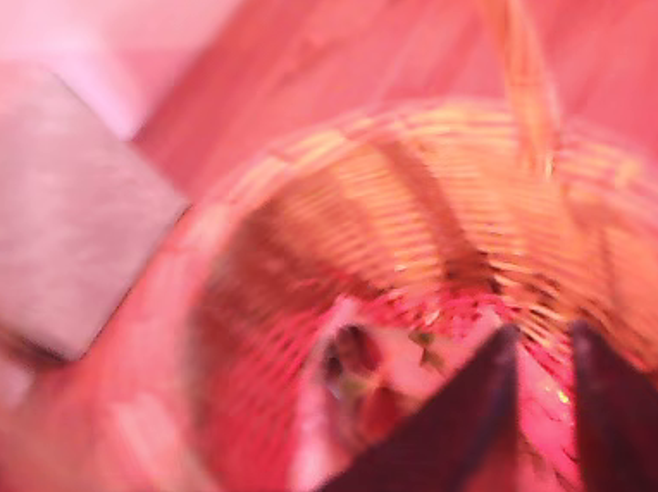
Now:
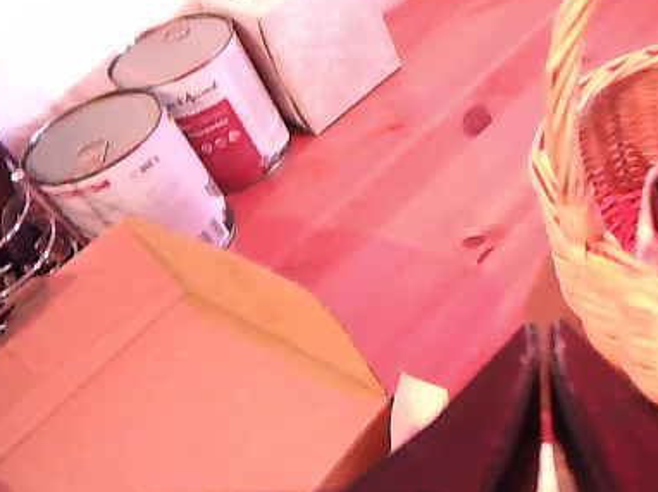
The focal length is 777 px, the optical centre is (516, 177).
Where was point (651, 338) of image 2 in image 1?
out of view
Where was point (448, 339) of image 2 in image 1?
out of view
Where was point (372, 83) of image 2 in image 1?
[149, 247]
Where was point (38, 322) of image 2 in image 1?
out of view
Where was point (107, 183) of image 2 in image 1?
out of view
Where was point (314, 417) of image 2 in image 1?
out of view
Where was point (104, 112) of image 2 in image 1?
out of view
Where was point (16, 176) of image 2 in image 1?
out of view
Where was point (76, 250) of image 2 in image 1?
out of view
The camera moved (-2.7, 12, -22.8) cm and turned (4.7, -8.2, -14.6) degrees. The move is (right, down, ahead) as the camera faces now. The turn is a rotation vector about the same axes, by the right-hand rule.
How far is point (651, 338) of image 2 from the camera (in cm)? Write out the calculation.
Match in image 1: out of view, so can't triangulate
Estimated depth ≈ 34.9 cm
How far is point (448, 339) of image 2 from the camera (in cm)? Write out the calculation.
Match in image 1: out of view, so can't triangulate
Estimated depth ≈ 49.2 cm
